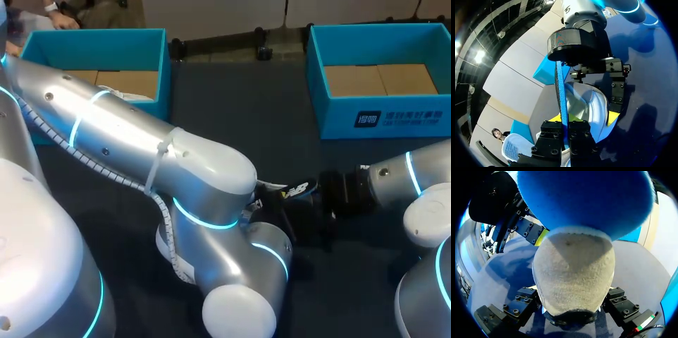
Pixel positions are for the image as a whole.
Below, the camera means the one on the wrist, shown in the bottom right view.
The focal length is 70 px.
Please tell me the depth of the shoe seen at <574, 276> as seen from the camera. (in centimeters) Roughly is fine. 5
Please tell me the depth of the surface at <531, 283> as seen from the camera. (in centimeters) Roughly is fine. 14
Please tell me the depth of the surface at <632, 265> as seen from the camera. (in centimeters) Roughly is fine. 18
